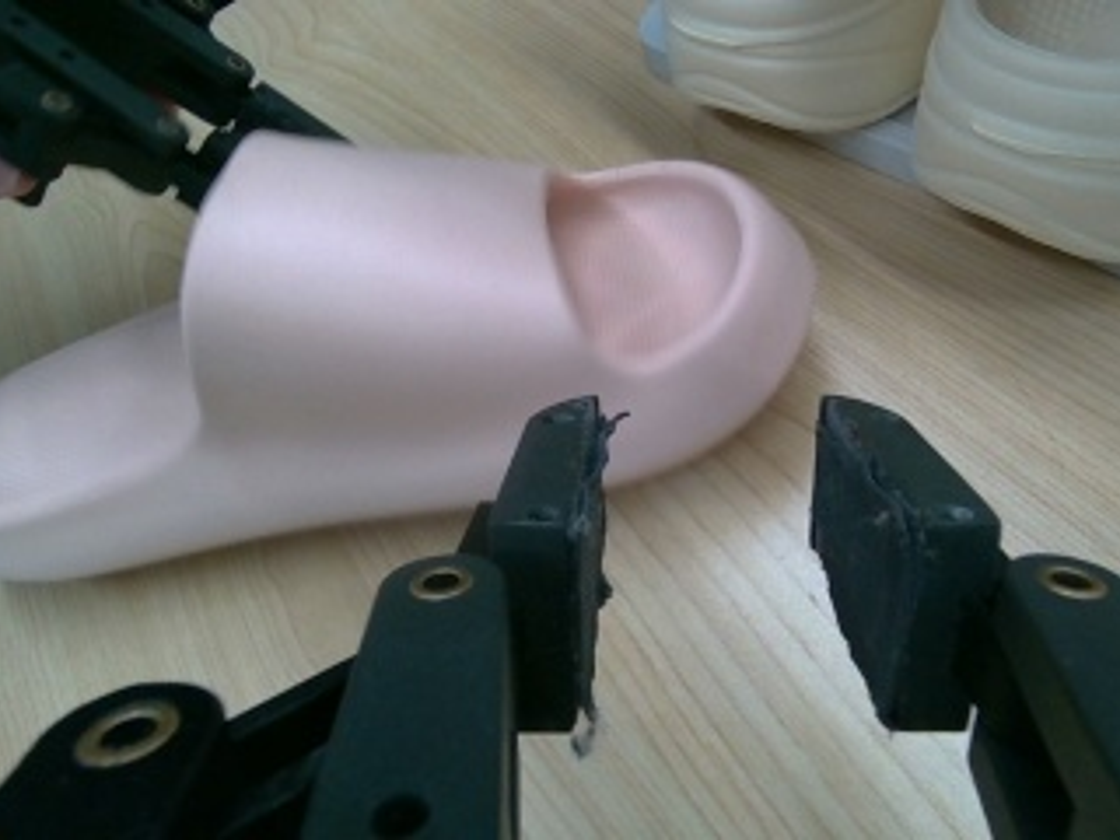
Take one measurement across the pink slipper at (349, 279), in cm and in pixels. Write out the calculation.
Physical span ≈ 9.4 cm
Opposite edges: (326, 146), (391, 515)
Apparent span = √((391 − 326)² + (515 − 146)²) = 375 px
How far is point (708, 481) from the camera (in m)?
0.198
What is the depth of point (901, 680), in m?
0.079
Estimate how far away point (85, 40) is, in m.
0.200
